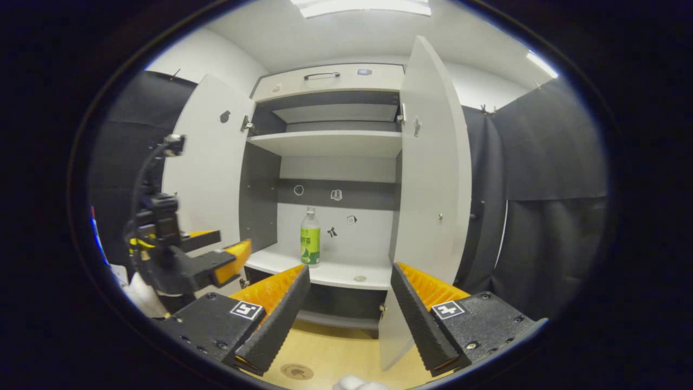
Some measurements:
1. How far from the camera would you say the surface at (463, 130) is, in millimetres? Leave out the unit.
134
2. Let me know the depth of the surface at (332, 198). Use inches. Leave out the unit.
28
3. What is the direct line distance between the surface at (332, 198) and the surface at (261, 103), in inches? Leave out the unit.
20
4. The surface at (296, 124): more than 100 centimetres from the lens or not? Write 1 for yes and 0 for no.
0
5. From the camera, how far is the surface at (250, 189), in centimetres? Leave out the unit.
52
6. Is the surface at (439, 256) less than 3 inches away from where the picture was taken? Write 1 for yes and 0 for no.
0
